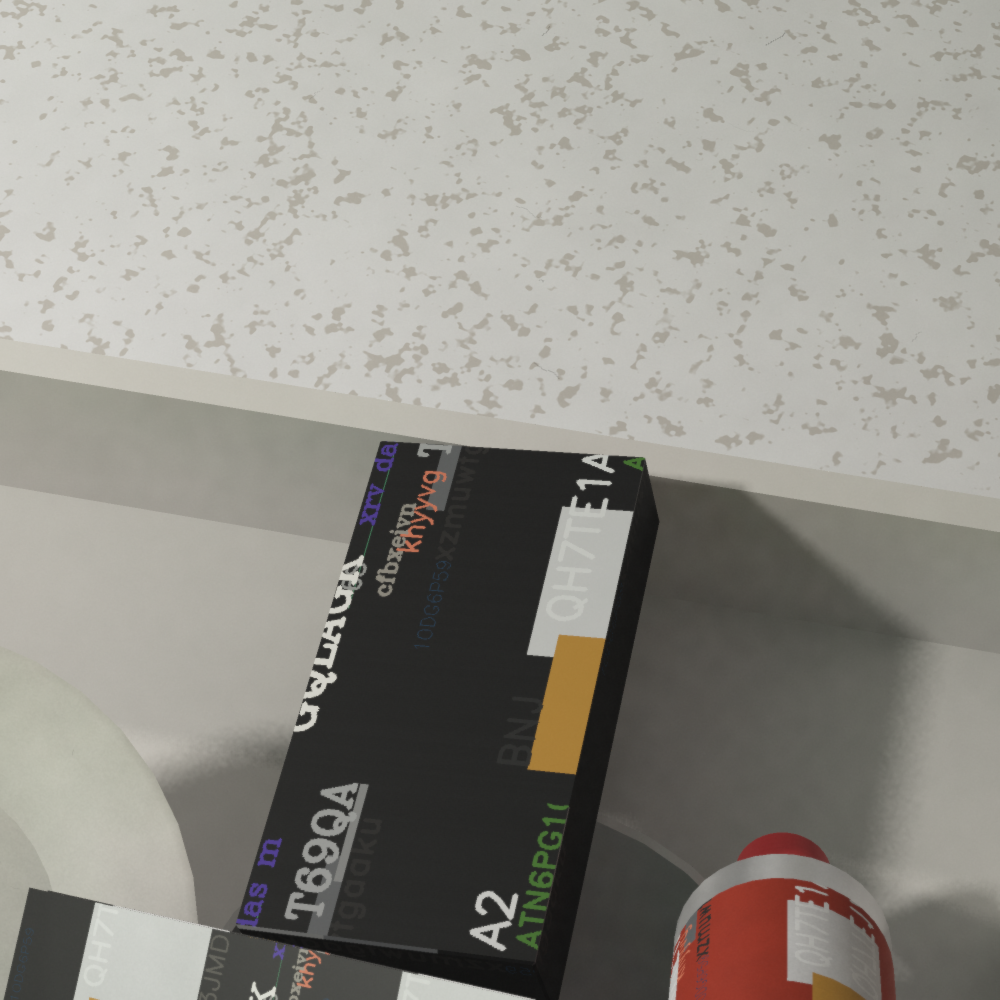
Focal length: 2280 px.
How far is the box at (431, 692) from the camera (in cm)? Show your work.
Real size ≈ 9.7 cm
Edge pixels: (313, 666), (614, 734)
Size in pixels = √((614 − 313)² + (734 − 666)²) = 309 px
Distance = focal length × real size ÷ size in pixels = 2280 × 9.7 ÷ 309 = 71.6 cm
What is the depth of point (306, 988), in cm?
61.2
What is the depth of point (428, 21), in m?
1.02
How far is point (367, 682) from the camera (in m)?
0.71
